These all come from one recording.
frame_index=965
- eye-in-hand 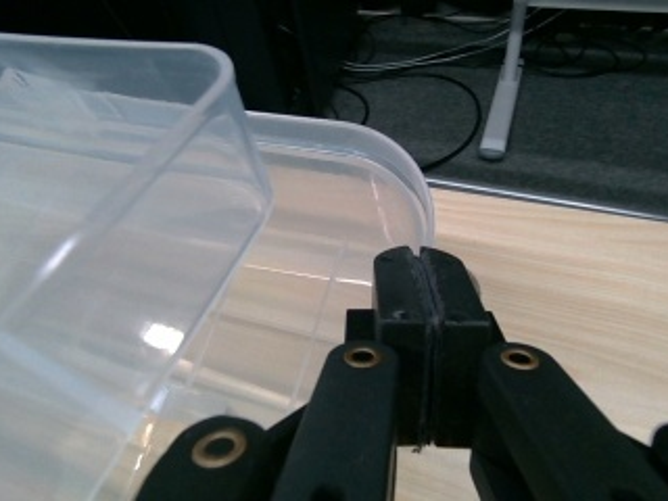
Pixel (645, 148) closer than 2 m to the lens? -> yes
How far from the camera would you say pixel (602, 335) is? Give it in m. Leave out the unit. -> 0.23
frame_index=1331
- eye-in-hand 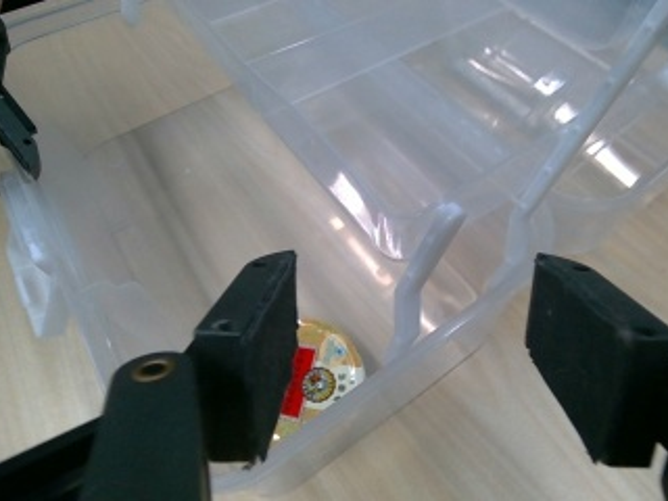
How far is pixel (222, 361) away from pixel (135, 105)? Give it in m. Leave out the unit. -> 0.40
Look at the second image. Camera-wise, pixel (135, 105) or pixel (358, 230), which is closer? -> pixel (358, 230)
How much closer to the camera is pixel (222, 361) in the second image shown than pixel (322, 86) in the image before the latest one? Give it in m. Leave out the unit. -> 1.41
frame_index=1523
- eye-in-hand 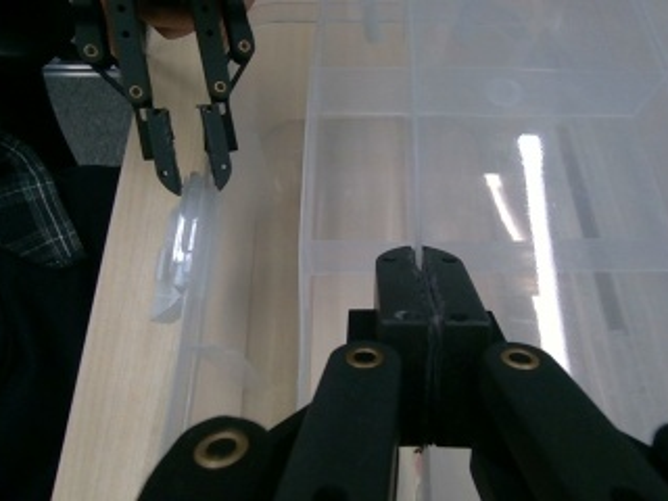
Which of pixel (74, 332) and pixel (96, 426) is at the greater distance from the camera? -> pixel (74, 332)
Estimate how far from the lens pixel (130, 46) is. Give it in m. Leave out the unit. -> 0.20
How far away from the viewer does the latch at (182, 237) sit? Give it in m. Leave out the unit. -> 0.22
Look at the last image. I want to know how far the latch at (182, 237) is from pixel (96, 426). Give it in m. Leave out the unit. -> 0.14
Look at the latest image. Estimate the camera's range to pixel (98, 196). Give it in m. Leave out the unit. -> 0.39
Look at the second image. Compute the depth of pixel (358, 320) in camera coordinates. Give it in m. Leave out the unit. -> 0.28
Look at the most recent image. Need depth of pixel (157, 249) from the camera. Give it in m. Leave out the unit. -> 0.33
